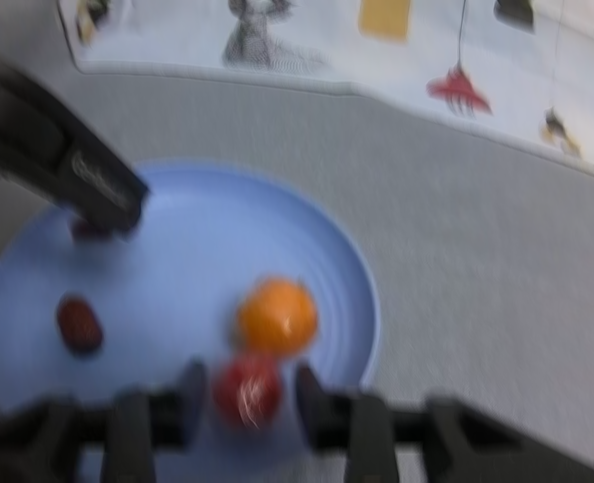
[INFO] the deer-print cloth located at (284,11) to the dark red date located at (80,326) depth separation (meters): 0.28
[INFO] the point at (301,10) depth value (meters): 0.46
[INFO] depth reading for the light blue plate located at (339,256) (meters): 0.23
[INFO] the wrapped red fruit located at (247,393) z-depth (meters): 0.16
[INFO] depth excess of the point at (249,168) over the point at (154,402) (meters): 0.21
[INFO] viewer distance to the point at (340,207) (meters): 0.29
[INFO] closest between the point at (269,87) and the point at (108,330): point at (108,330)
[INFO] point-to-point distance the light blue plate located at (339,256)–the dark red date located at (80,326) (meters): 0.14
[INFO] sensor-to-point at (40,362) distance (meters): 0.17
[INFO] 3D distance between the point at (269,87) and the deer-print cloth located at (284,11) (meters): 0.14
